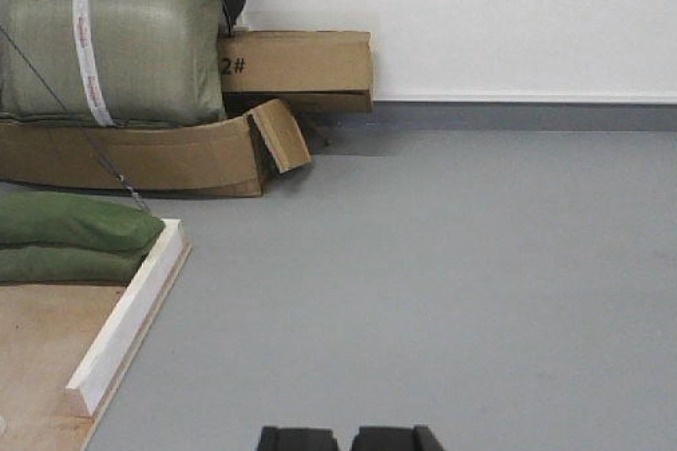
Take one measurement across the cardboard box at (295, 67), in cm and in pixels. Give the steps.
Real size ≈ 26.3 cm
Edges: (295, 31), (295, 110)
Size in pixels = 110 − 31 = 79 px
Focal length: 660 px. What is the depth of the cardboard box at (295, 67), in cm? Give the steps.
Distance = focal length × real size / size in pixels = 660 × 26.3 / 79 = 219.7 cm
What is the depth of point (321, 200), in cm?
209.8
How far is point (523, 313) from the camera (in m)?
1.61
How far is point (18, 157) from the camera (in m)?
2.11
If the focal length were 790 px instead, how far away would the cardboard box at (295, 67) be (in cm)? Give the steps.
Distance = focal length × real size / size in pixels = 790 × 26.3 / 79 = 263.0 cm
